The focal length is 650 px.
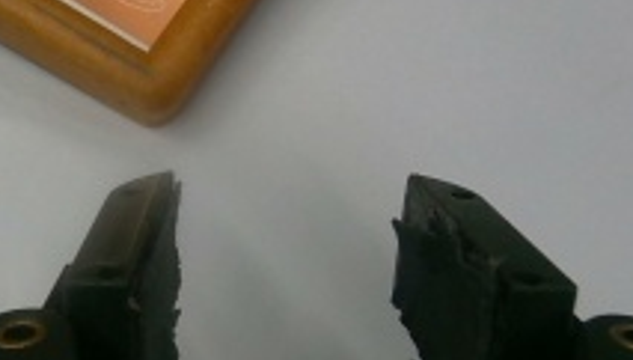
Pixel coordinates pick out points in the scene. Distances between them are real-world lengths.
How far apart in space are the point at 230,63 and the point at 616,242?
12.4cm

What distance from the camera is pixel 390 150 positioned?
0.651 feet

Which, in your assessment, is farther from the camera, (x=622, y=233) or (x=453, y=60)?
(x=453, y=60)

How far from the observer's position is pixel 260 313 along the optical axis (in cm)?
16.6

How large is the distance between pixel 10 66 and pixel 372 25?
0.393ft

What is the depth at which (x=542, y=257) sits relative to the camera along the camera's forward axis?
0.081m

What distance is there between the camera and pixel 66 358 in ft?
0.211

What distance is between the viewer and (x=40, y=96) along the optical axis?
0.622 ft

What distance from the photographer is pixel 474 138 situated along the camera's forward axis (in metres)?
0.205

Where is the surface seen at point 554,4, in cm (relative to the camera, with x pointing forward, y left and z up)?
(24.2, -8.2, 6.1)

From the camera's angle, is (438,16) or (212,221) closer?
(212,221)

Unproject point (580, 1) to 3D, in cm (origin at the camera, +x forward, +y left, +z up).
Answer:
(24.4, -9.2, 6.3)

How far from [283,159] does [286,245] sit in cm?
2.8

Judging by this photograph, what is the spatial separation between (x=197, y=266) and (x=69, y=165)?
0.049 m

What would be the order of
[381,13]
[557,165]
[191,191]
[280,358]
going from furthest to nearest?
[381,13]
[557,165]
[191,191]
[280,358]

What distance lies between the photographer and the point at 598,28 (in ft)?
0.781

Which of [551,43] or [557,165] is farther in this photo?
[551,43]

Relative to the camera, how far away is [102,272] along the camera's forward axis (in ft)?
0.243

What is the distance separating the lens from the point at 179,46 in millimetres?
182

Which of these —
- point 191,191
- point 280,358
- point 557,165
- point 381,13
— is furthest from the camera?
point 381,13

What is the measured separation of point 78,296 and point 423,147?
0.473ft

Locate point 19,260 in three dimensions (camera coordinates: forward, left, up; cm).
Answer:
(16.2, 7.9, -2.1)
